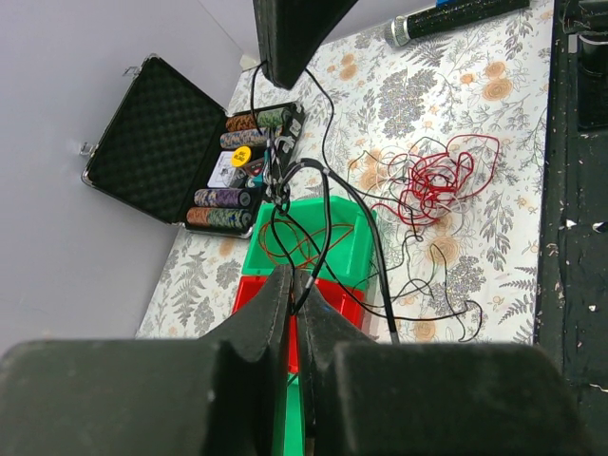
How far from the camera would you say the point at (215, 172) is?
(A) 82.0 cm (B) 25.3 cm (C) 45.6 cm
A
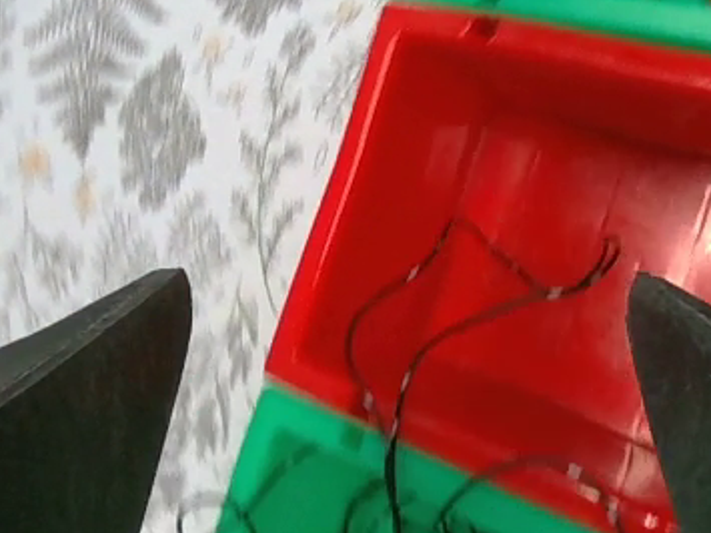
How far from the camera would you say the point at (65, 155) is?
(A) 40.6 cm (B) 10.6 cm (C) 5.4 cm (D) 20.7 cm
A
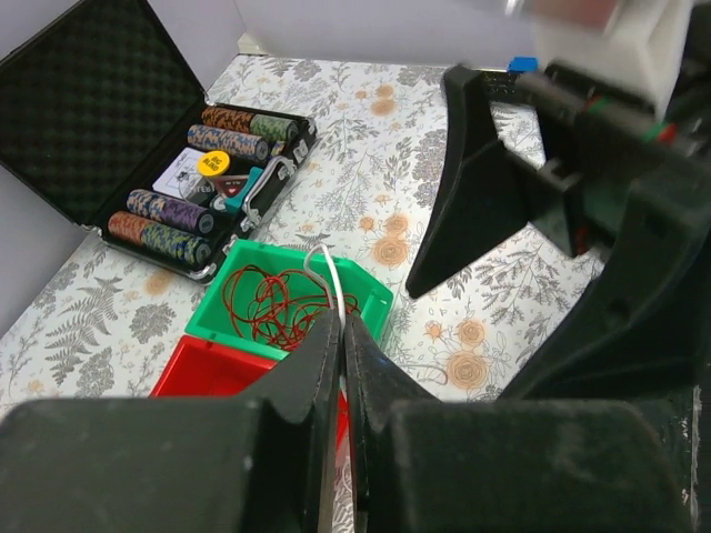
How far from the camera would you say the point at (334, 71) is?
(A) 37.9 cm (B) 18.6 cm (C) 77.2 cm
C
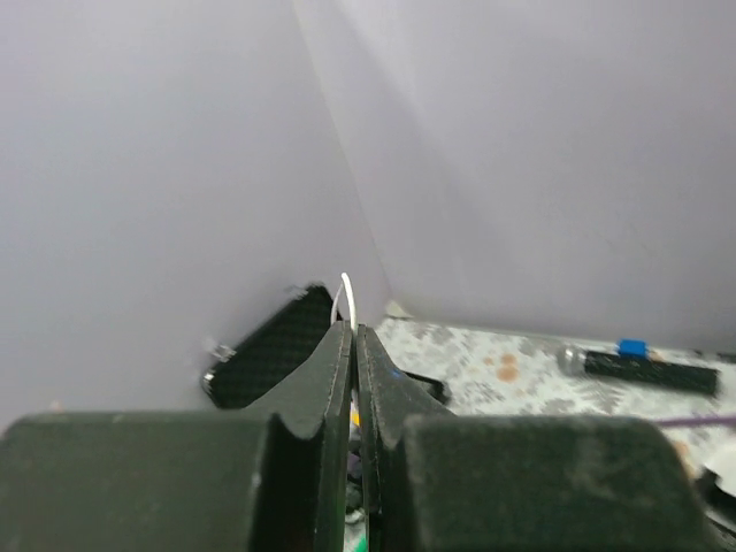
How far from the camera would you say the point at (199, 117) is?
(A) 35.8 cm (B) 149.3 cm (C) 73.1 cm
C
